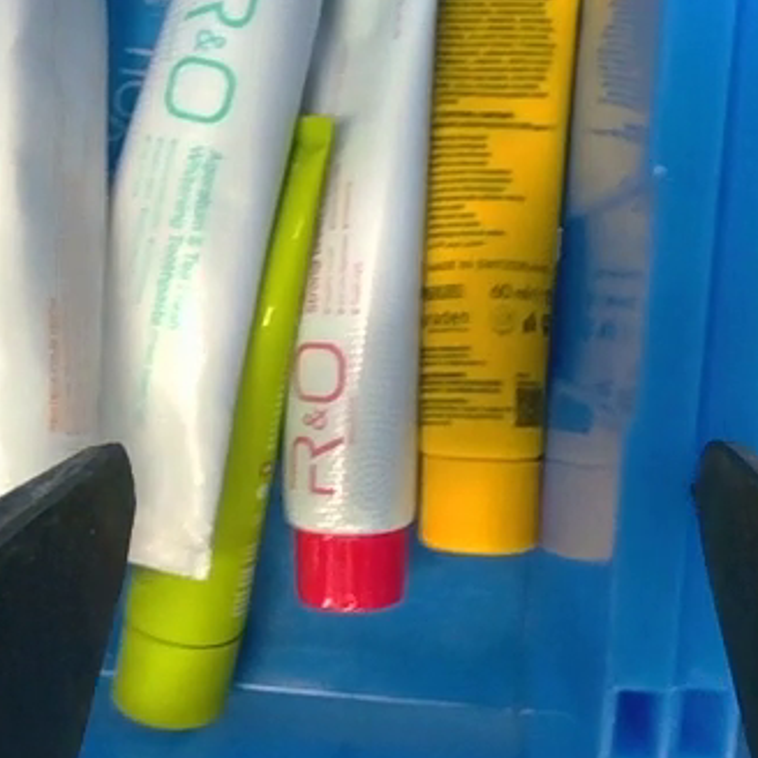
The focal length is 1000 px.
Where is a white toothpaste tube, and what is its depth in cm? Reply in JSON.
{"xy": [350, 396], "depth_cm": 22.9}
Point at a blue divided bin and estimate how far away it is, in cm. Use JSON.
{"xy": [472, 742], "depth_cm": 24.6}
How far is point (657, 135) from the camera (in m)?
0.148
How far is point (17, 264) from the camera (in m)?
0.189
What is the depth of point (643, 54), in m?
0.160
